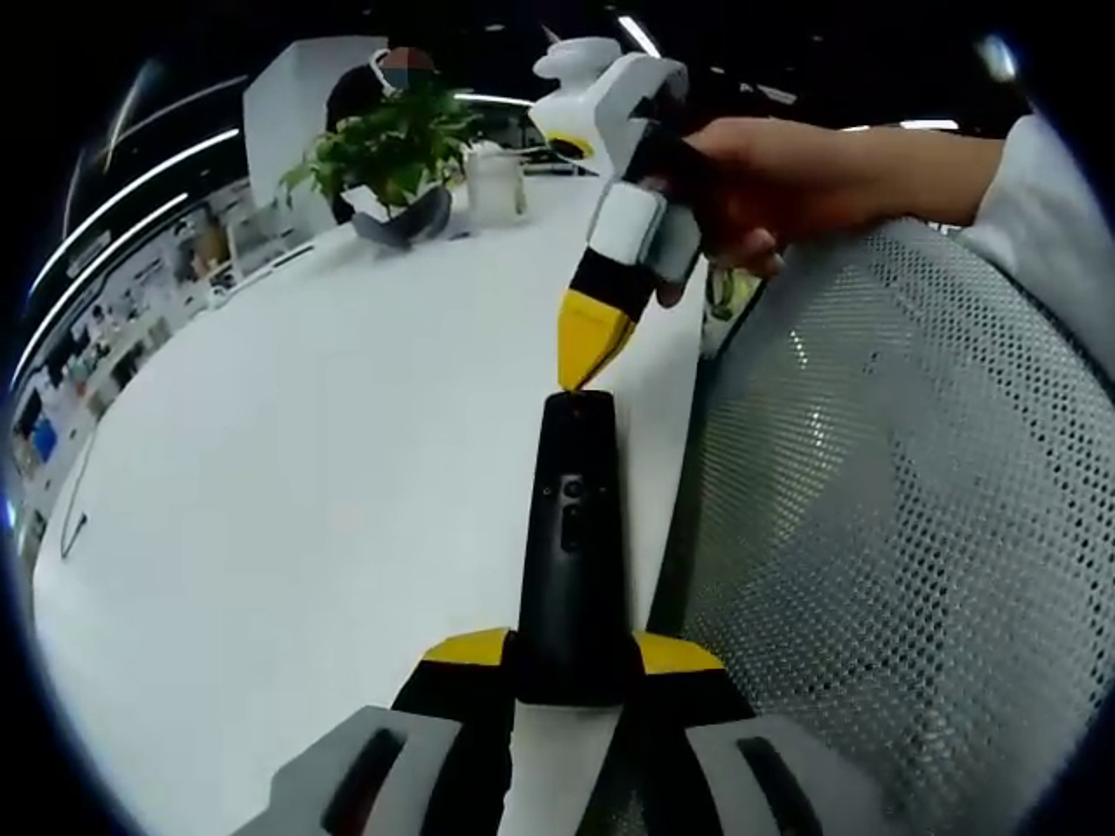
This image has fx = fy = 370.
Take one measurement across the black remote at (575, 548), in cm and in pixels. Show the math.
Actual span ≈ 3.4 cm
Endpoints: (527, 548), (622, 548)
Span in the image = 622 - 527 = 95 px
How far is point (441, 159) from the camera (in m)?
0.467
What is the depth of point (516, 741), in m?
0.098
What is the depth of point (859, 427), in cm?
10.9
